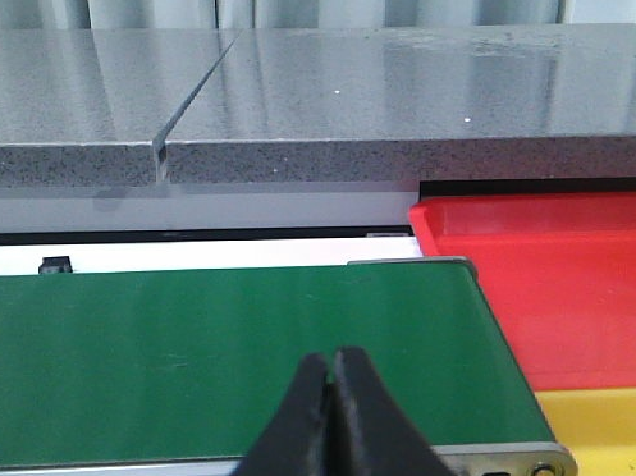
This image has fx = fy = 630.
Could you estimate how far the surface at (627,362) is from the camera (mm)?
402 millimeters.
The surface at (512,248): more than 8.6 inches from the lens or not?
Yep.
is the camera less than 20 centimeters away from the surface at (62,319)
Nope.
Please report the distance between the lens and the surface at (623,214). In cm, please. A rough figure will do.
55 centimeters.
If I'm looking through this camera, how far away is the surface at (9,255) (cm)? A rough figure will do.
55 centimeters.
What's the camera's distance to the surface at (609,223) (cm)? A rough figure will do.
55 centimeters.
